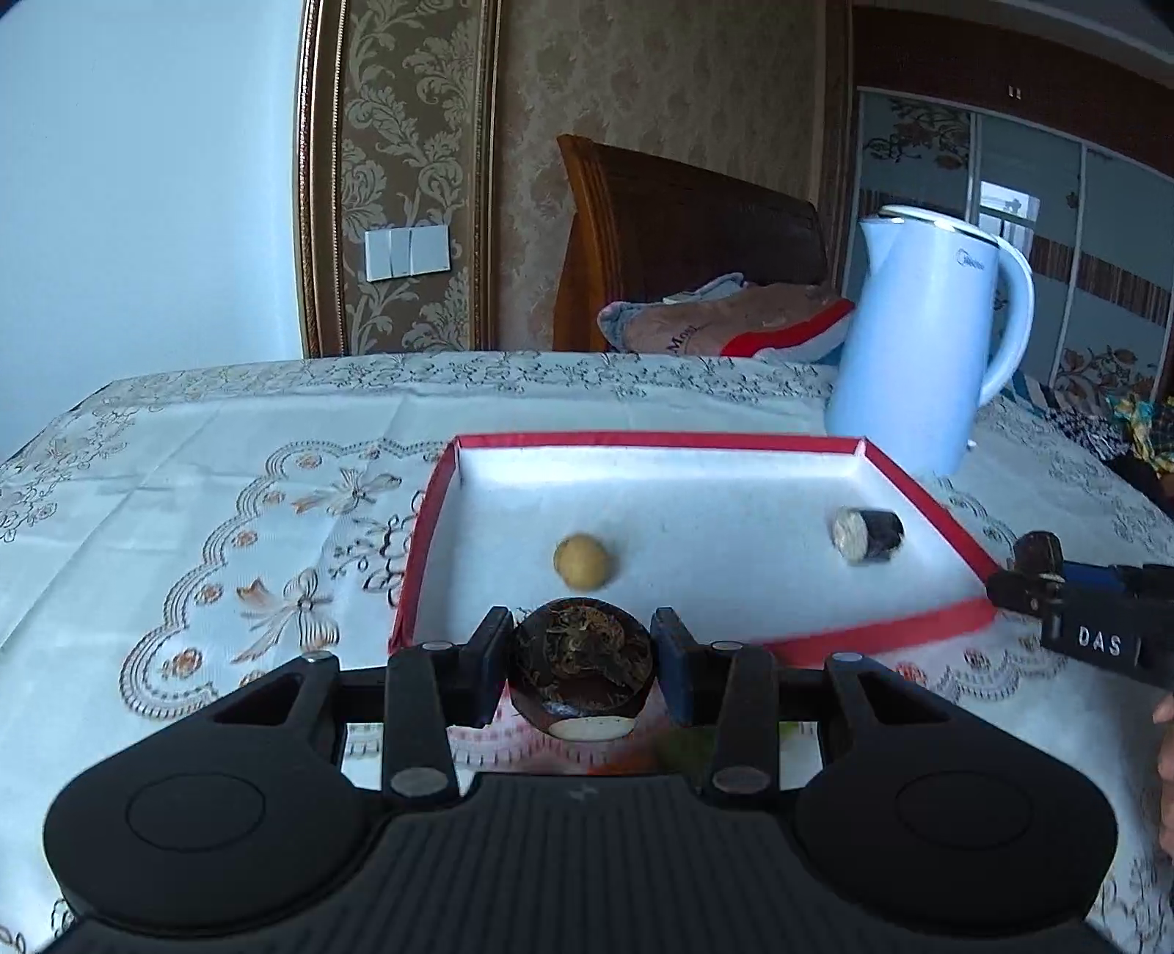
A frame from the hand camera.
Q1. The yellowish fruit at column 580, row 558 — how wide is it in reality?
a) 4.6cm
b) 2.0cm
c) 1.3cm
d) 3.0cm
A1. d

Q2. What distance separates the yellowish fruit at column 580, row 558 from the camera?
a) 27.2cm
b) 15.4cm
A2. a

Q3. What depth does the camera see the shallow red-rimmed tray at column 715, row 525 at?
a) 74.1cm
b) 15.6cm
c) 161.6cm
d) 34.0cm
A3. d

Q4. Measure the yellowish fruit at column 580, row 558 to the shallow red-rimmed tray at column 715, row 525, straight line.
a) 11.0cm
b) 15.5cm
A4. a

